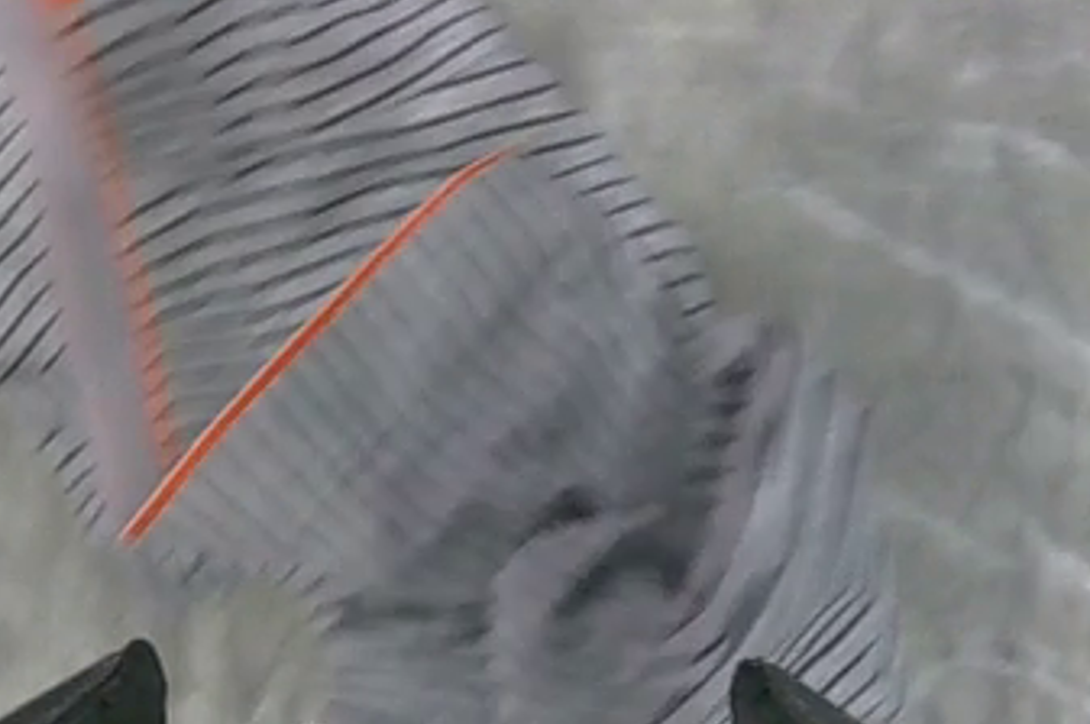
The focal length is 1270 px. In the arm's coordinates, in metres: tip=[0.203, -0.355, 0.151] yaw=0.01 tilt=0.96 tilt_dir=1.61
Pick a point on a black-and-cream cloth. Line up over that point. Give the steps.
Black-and-cream cloth: pixel (192, 169)
Spot straight below the gripper: (498, 665)
Offset right in the image ≈ -0.069 m
Offset up in the image ≈ 0.109 m
Image right, in the arm's axes = (cos(yaw), sin(yaw)) = (cos(0.01), sin(0.01)) = (1.000, 0.010)
Image up, in the arm's axes = (-sin(yaw), cos(yaw)) = (-0.010, 1.000)
Move = offset right · image right + offset up · image up = -0.069 · (1.000, 0.010) + 0.109 · (-0.010, 1.000) = (-0.070, 0.108) m
Goal = tip + move = (0.203, -0.355) + (-0.070, 0.108) = (0.133, -0.247) m
Length of the move = √((-0.070)² + 0.108²) = 0.129 m
Lined up before the move (within 0.02 m)? 0.129 ≥ 0.02, so no
